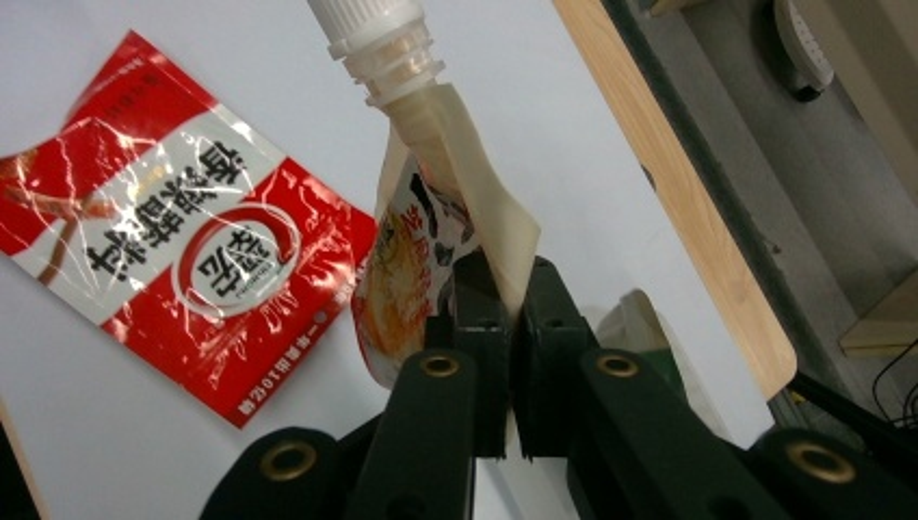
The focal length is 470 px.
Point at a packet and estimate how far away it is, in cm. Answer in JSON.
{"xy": [169, 224], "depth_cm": 29.4}
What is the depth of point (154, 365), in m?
0.267
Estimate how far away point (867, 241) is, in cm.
151.7
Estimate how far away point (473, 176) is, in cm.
9.0
